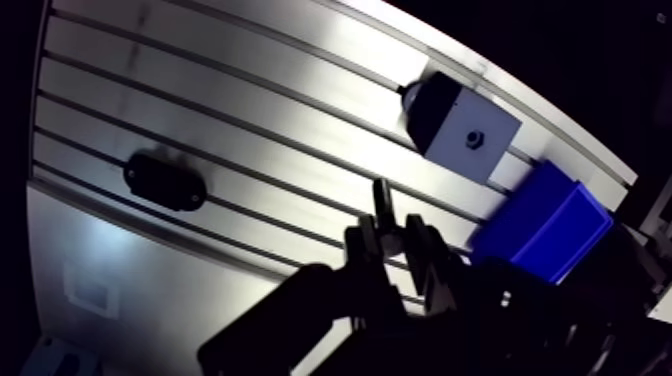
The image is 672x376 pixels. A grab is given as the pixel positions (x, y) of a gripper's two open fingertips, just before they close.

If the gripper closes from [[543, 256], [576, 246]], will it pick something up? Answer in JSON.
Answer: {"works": false, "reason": "off_balance"}

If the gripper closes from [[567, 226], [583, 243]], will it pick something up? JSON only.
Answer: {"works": true}

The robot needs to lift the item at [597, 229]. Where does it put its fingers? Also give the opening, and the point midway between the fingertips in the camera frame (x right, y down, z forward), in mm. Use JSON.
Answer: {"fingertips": [[571, 205], [598, 184]], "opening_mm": 47, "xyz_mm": [329, 4, 396]}

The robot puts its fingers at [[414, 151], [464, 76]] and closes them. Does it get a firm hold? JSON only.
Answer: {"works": true}

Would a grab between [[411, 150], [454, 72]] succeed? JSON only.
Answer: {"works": true}

